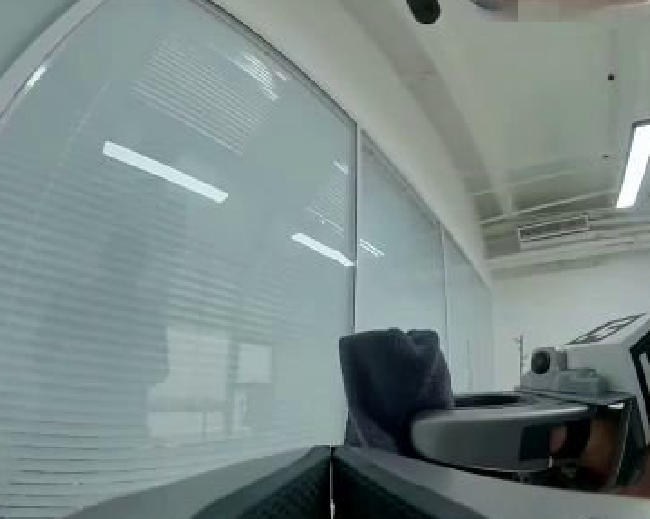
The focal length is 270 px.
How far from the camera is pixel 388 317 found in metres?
1.10

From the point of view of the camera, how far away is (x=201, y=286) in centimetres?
57.4

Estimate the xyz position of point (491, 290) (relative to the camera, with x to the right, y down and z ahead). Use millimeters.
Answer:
(1942, 303, 2891)

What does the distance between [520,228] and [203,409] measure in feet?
10.96

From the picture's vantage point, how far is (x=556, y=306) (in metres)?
2.48

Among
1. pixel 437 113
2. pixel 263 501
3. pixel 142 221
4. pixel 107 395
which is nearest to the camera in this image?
pixel 263 501

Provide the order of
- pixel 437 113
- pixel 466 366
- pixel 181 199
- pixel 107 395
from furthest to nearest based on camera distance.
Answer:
1. pixel 437 113
2. pixel 466 366
3. pixel 181 199
4. pixel 107 395

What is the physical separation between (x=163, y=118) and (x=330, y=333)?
743 millimetres

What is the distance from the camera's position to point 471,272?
7.618 feet

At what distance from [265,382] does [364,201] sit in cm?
82.0

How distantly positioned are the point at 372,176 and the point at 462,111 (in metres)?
1.39

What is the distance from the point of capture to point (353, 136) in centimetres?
120.4

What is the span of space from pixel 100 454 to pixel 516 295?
3.59 metres

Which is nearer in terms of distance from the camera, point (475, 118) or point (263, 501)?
point (263, 501)

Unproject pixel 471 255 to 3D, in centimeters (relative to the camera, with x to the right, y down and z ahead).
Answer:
(133.0, -6.7, 233.7)

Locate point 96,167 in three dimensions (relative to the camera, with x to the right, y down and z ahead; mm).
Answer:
(-448, -202, 457)

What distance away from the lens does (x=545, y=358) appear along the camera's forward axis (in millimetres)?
149

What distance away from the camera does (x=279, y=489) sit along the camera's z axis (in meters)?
0.06

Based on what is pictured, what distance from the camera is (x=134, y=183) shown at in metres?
0.51

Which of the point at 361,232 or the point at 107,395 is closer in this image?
the point at 107,395

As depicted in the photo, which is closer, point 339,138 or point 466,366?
point 339,138

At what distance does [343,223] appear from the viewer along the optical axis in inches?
39.36

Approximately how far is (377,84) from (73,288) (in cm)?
176.2
